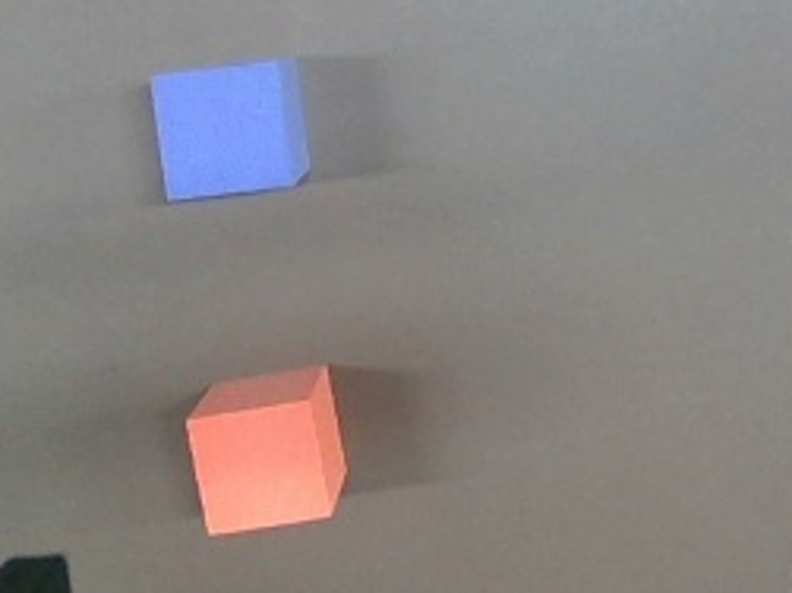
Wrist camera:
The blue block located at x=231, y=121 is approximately 6.7 centimetres in width.
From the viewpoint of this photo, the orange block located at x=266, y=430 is 59.3 centimetres away.
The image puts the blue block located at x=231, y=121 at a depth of 57.1 centimetres.
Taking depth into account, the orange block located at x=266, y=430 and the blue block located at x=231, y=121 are 15.2 centimetres apart.
